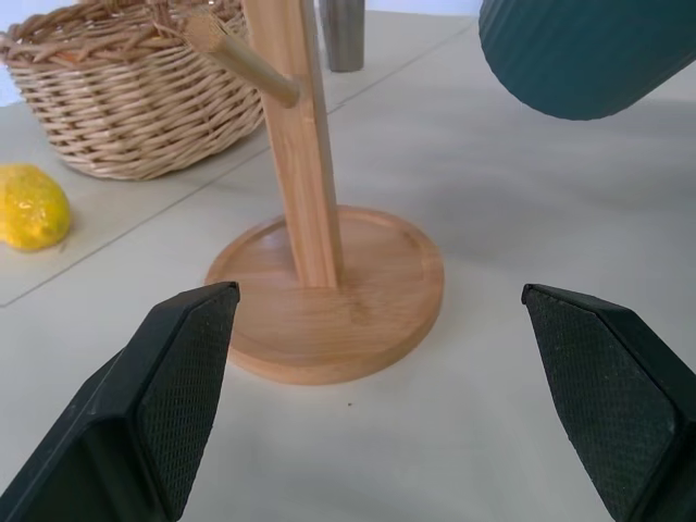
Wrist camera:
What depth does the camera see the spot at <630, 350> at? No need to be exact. I'd say 7 centimetres.
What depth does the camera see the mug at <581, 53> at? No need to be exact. I'd say 14 centimetres.
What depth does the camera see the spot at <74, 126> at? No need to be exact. I'd say 32 centimetres.
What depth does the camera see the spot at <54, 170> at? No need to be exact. I'd say 38 centimetres.
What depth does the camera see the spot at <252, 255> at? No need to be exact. I'd say 25 centimetres.
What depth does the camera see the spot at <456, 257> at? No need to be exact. I'd say 25 centimetres.
